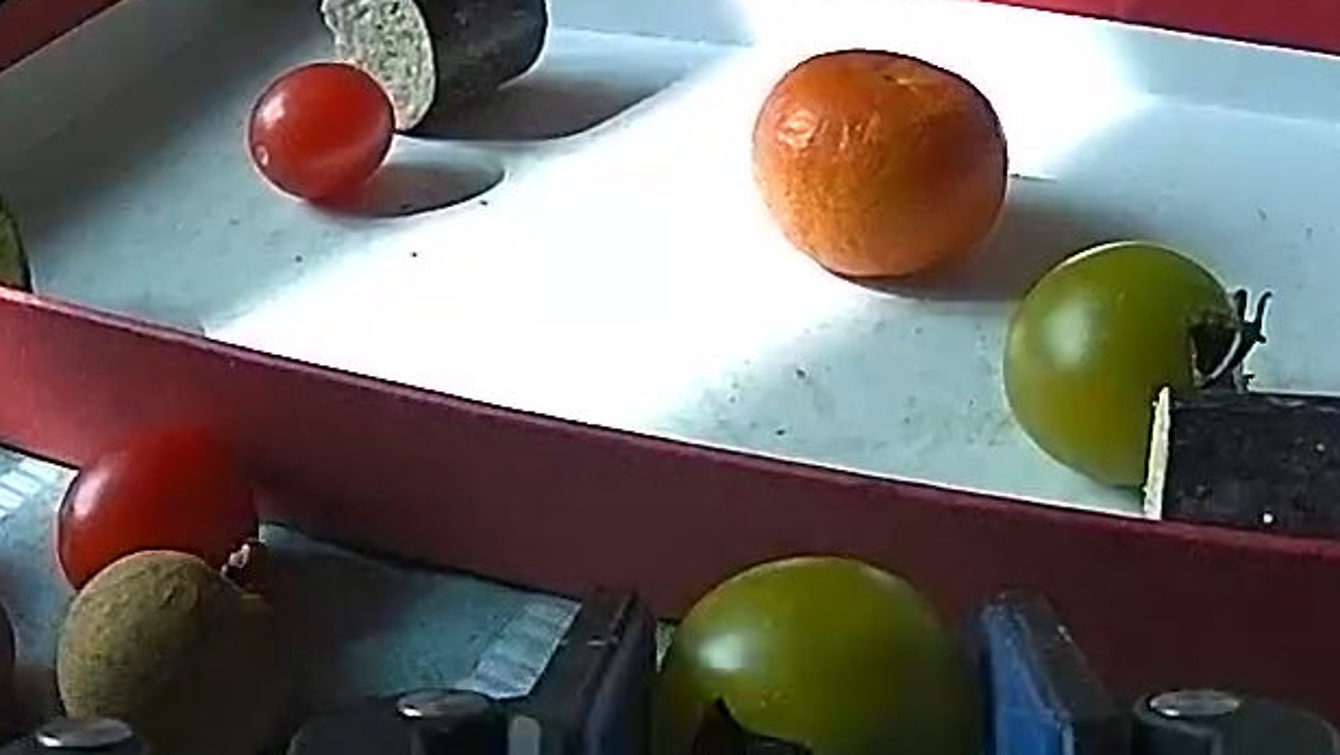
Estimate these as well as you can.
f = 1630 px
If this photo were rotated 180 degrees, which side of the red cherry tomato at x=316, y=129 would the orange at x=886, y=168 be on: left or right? Left
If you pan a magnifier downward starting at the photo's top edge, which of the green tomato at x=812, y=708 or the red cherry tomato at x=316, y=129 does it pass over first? The red cherry tomato
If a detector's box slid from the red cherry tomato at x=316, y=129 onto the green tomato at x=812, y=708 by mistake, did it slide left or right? Right
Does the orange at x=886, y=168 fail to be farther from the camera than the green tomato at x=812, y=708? No
